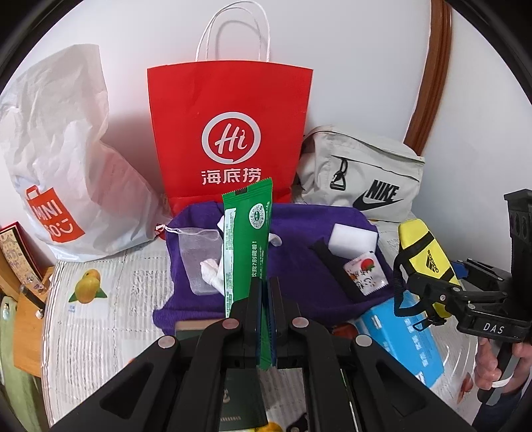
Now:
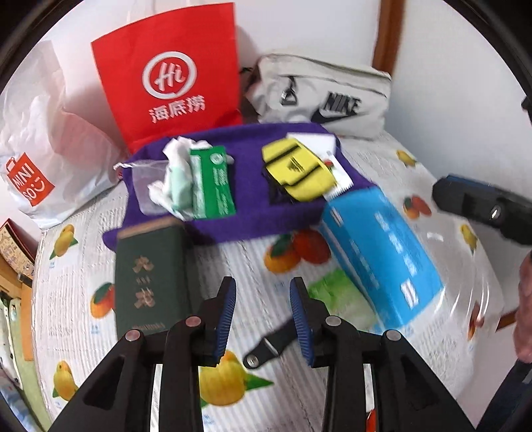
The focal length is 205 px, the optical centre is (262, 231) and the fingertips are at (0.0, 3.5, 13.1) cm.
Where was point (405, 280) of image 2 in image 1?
[418, 372]
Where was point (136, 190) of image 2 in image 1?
[185, 263]
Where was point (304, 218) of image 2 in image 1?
[346, 315]
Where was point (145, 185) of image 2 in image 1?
[196, 260]
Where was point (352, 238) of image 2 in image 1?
[387, 339]
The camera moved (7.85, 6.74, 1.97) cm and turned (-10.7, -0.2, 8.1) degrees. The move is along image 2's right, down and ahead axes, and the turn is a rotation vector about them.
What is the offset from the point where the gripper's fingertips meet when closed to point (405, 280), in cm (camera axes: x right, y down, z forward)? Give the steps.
Same point in image 1: (418, 372)
Lens distortion: too large to triangulate
Estimated depth ≈ 15.9 cm
Right of the camera ≈ 13.8 cm
Down from the camera ≈ 4.8 cm
Offset = (right, down, depth) - fingertips = (13.8, 4.8, 15.9) - (0.0, 3.5, 13.1) = (13.8, 1.3, 2.8) cm
If I closed now, would that point be between the fingertips? no
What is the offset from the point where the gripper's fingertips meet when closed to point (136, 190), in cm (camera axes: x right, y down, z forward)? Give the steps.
Same point in image 1: (185, 263)
Lens distortion: too large to triangulate
Estimated depth ≈ 24.4 cm
Right of the camera ≈ -17.7 cm
Down from the camera ≈ -5.7 cm
Offset = (right, down, depth) - fingertips = (-17.7, -5.7, 24.4) - (0.0, 3.5, 13.1) = (-17.7, -9.2, 11.3) cm
If I closed now, would that point be between the fingertips? no
